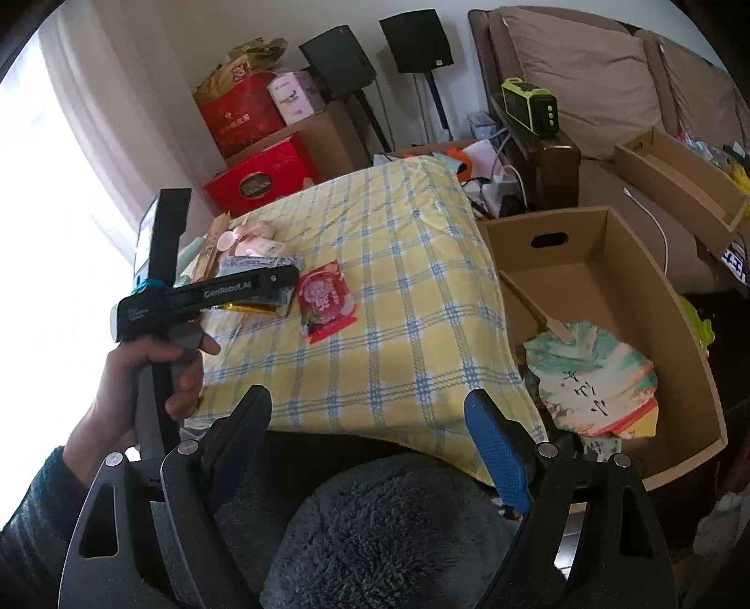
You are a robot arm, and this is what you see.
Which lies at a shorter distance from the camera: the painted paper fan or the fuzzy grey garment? The fuzzy grey garment.
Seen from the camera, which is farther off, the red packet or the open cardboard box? The open cardboard box.
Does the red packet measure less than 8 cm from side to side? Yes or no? Yes.
